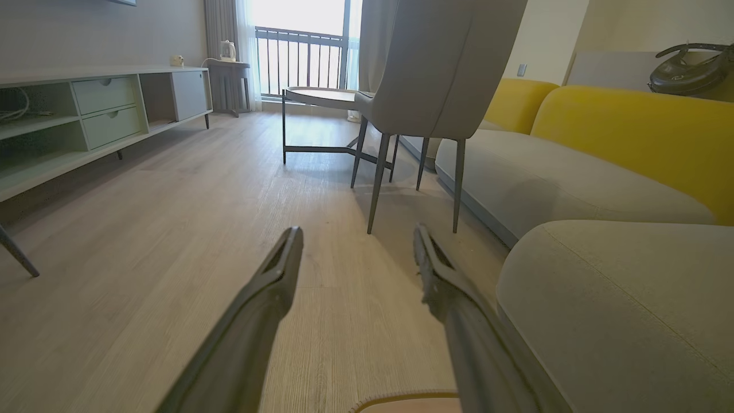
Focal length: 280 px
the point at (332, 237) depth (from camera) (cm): 113.0
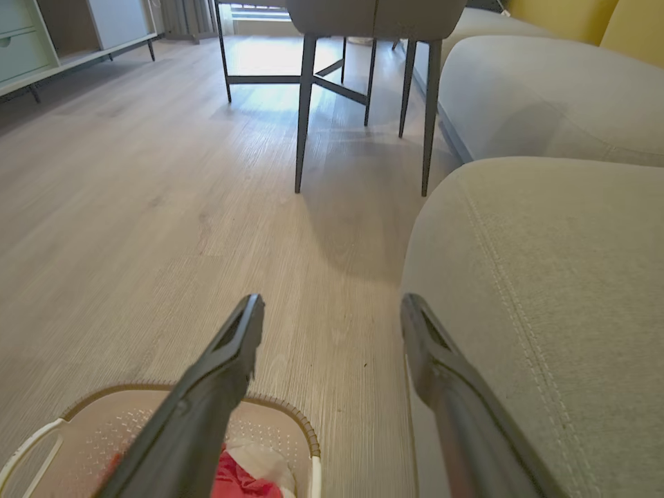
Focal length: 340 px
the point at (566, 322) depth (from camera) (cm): 23.9
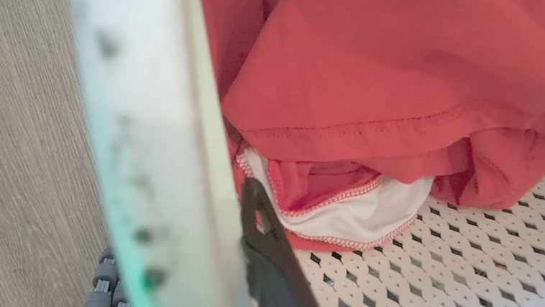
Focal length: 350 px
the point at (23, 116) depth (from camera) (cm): 33.4
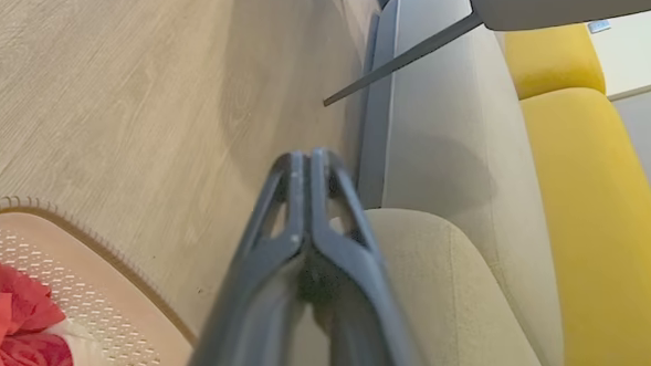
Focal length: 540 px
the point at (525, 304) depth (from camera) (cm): 107.0
